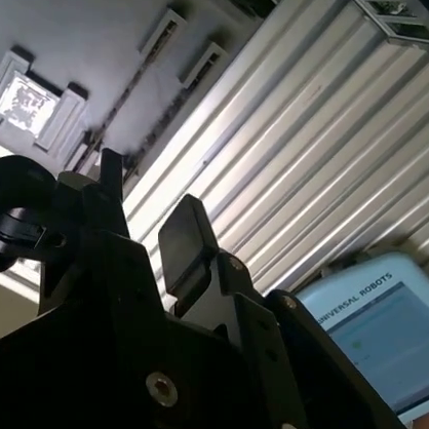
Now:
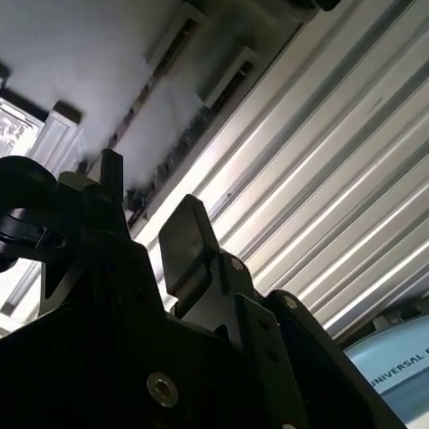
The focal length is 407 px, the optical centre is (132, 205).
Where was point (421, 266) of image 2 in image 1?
[359, 225]
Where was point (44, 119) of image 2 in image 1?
[60, 95]
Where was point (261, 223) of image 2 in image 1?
[229, 185]
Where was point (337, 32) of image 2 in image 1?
[285, 33]
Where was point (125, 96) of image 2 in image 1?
[122, 80]
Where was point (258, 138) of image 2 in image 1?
[225, 115]
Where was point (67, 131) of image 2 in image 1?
[77, 105]
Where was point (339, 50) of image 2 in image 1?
[287, 48]
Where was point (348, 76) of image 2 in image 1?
[294, 68]
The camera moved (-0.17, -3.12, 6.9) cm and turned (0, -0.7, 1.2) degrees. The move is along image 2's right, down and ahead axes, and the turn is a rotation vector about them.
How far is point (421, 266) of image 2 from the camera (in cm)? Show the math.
Match in image 1: (359, 225)
Lens distortion: small
Without the rotation = (359, 225) rotated by (0, 0.7, -1.2) degrees = (366, 220)
Parallax in x = 366 - 421 = -55 px
Pixels from centre = 366 - 132 = 234 px
Depth = (focal length * move right - pixels from centre * move ahead) / parallax = (407 * (-0.17) - 234 * 6.9) / (-55) = (-69.19 - 1614.6) / (-55) = -1683.79 / (-55) = 30.6 cm
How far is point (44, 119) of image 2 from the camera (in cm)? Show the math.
Match in image 1: (60, 95)
Lens distortion: small
Without the rotation = (60, 95) rotated by (0, 0.7, -1.2) degrees = (63, 97)
Parallax in y = 97 - 119 = -22 px
Pixels from centre = 97 - 205 = -108 px
Depth = (focal length * move down - pixels from centre * move ahead) / parallax = (407 * (-3.12) - (-108) * 6.9) / (-22) = (-1269.84 - (-745.2)) / (-22) = -524.64 / (-22) = 23.8 cm
